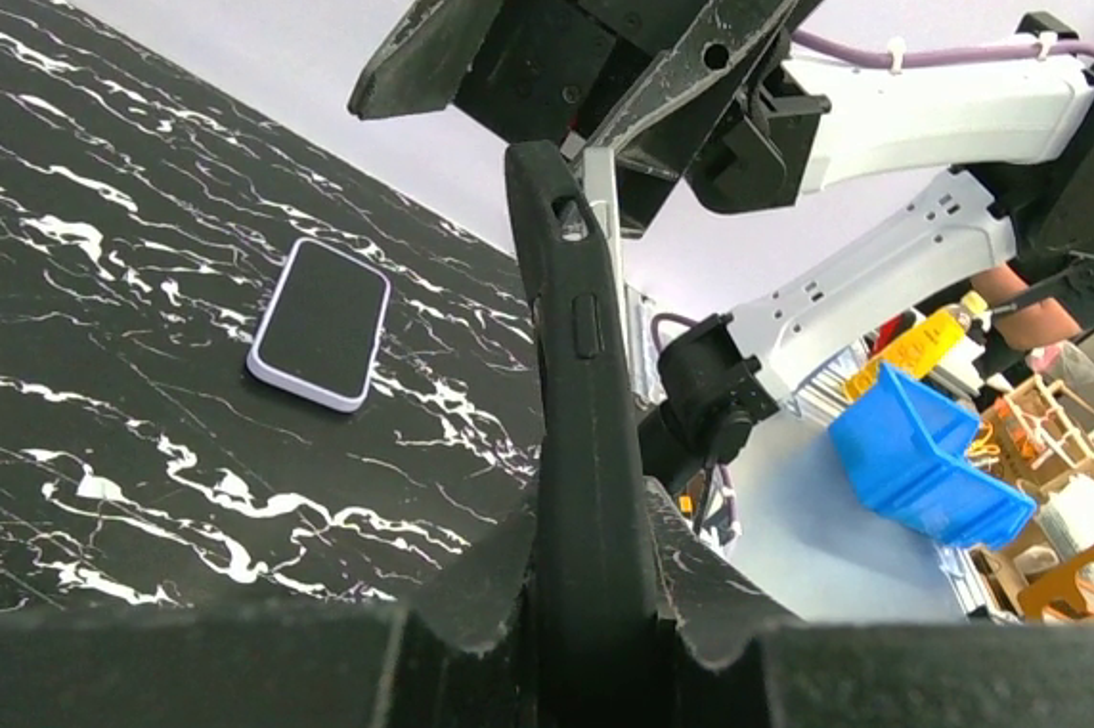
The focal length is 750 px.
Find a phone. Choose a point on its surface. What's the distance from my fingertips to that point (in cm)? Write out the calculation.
Where the fingertips would meet: at (605, 493), depth ≈ 14.9 cm
Phone: at (320, 327), depth ≈ 50.8 cm
Forward = object depth − fingertip depth = 50.8 − 14.9 = 35.9 cm
Right of the fingertips ≈ -19.9 cm
Down from the fingertips ≈ -6.7 cm
Straight-line distance = √(forward² + right² + down²) = √(35.9² + (-19.9)² + (-6.7)²) = 41.6 cm
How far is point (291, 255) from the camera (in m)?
0.54
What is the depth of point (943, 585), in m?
0.86
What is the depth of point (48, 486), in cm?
34.6
